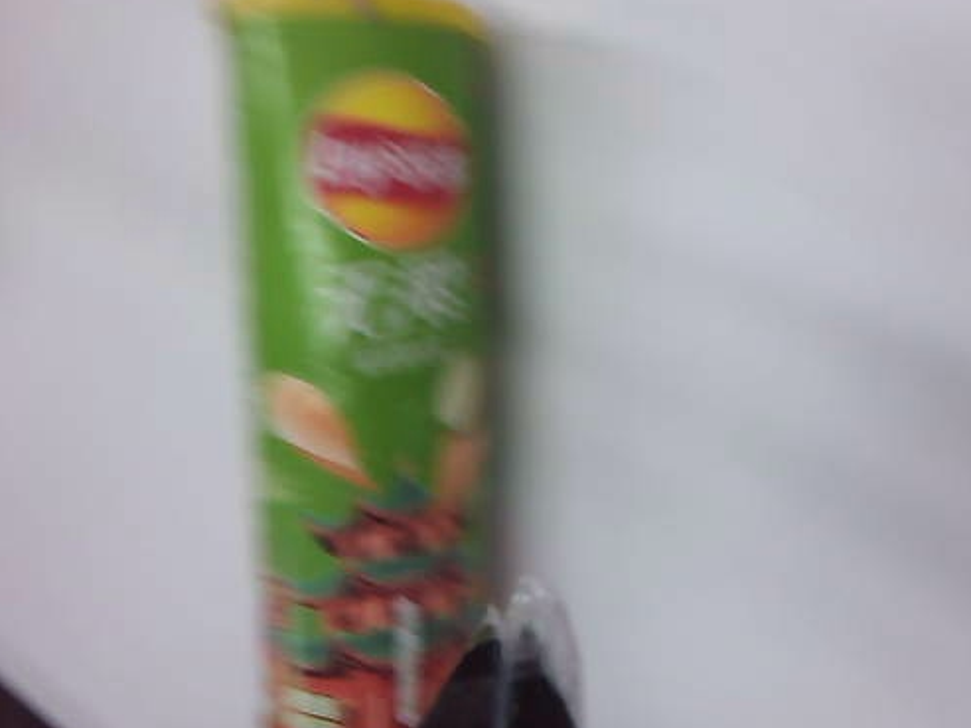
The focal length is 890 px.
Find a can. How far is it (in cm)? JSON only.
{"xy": [362, 85], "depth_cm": 22.1}
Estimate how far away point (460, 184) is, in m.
0.239
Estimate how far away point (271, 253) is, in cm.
22.8
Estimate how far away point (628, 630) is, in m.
0.280
